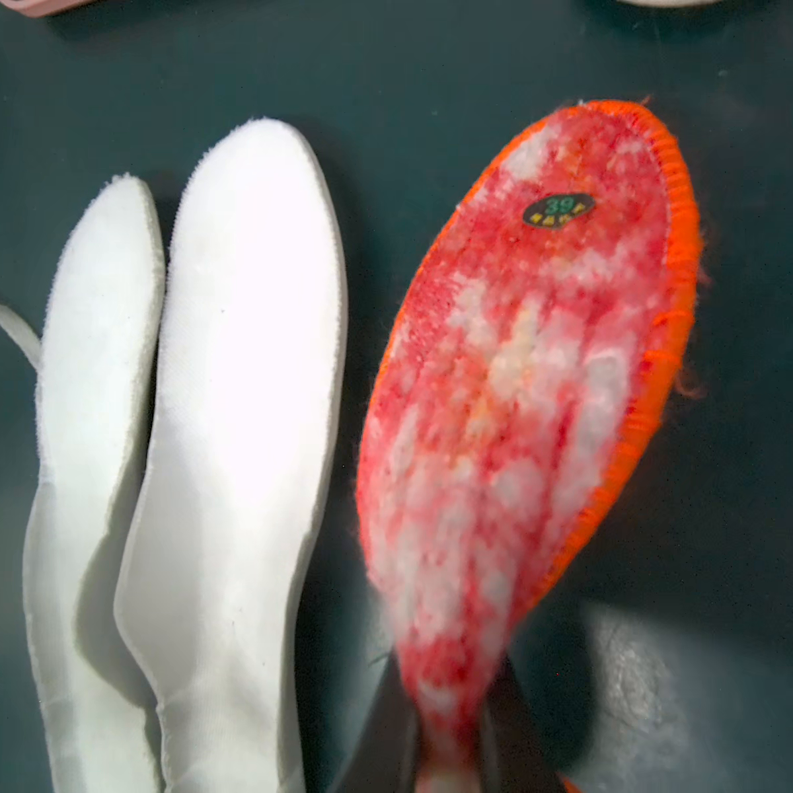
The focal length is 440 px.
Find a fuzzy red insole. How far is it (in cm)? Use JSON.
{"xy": [534, 343], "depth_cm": 8.9}
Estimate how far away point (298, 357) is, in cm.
14.9
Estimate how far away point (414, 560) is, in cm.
7.9
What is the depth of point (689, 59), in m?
0.130
